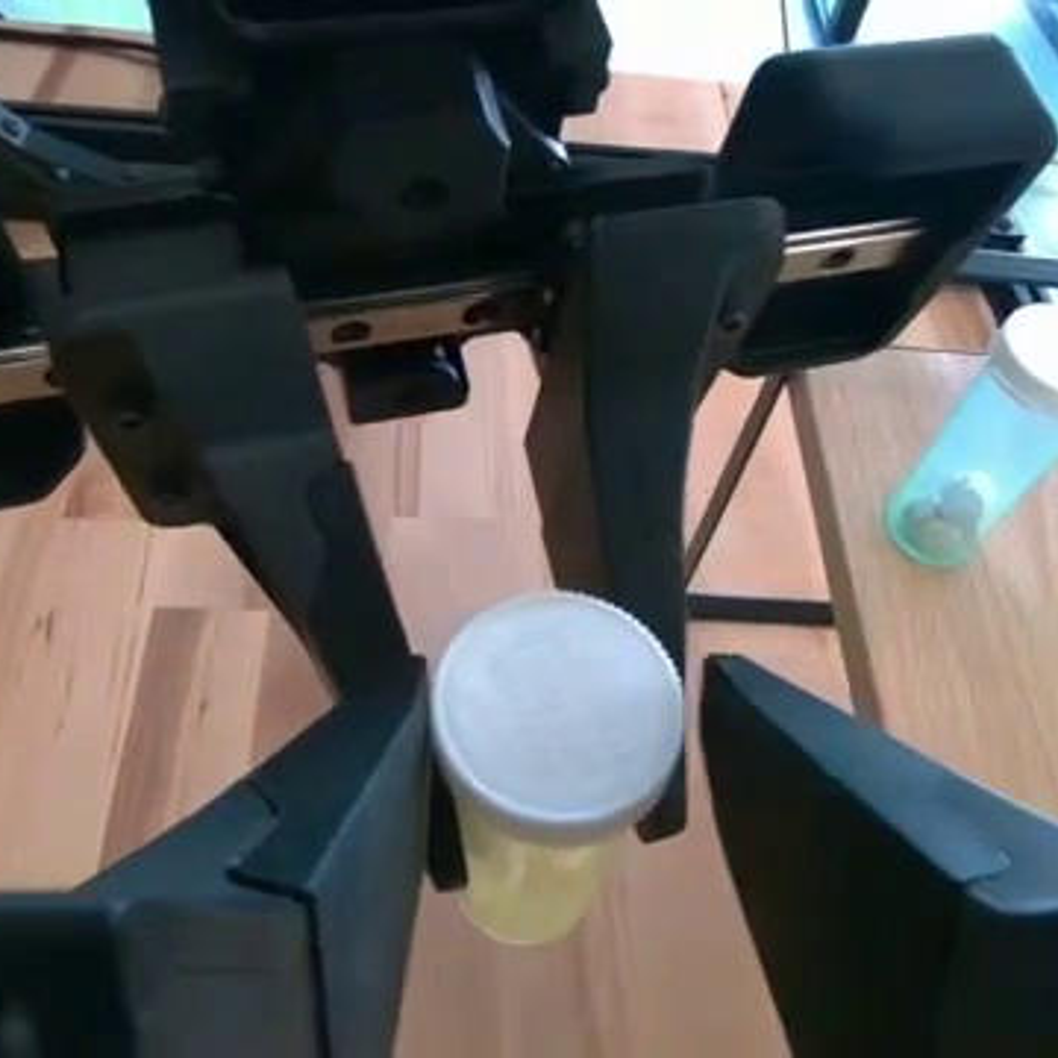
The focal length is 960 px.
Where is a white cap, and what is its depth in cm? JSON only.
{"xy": [551, 712], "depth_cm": 9.8}
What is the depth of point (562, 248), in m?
0.134
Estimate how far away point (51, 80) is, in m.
0.551
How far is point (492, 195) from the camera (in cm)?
13.0
